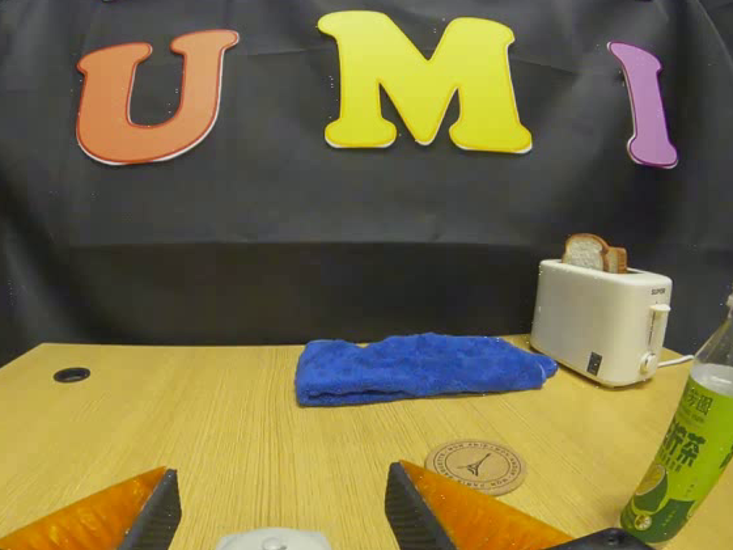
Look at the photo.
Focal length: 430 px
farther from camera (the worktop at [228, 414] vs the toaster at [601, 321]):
toaster
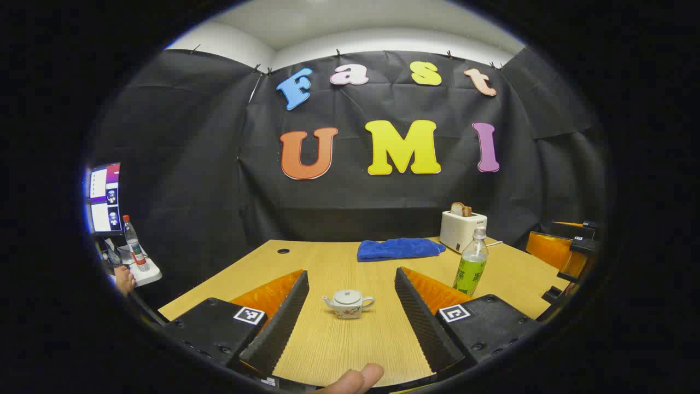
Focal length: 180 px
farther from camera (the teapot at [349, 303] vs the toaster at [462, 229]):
toaster
